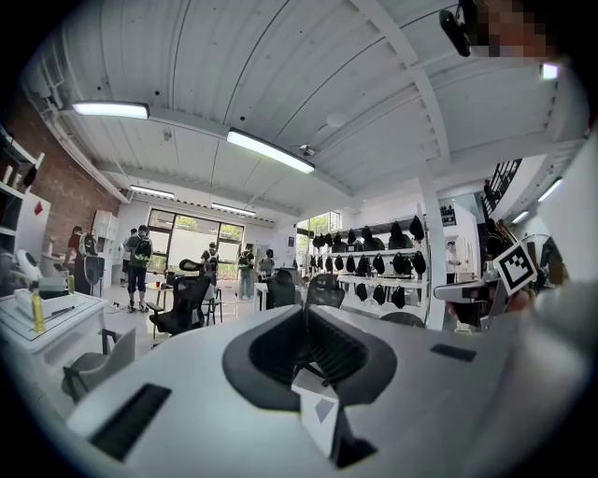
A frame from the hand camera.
Q: distance between point x=279, y=181 and point x=223, y=302?
[a] 0.43 m
[b] 0.85 m
[c] 1.67 m
[d] 3.29 m
-> [d] 3.29 m
Q: distance between point x=350, y=254 and point x=361, y=256?
[a] 0.17 m
[b] 0.08 m
-> [a] 0.17 m
Q: distance between point x=237, y=134 and point x=430, y=264?
[a] 4.94 m
[b] 2.90 m
-> [b] 2.90 m
how far away is point x=350, y=254 from the camera in this shot
[a] 2.14 m
[b] 4.65 m
-> [a] 2.14 m
How far into the scene is point x=361, y=256, counting from the camera?
[a] 4.06 m
[b] 2.02 m
-> [b] 2.02 m
What's the distance from my viewpoint to point x=223, y=302?
[a] 3.22 m
[b] 6.05 m
-> [a] 3.22 m
Checking: how far is point x=269, y=160 from my camera right now?
[a] 6.87 m
[b] 2.15 m
[c] 3.85 m
-> [b] 2.15 m
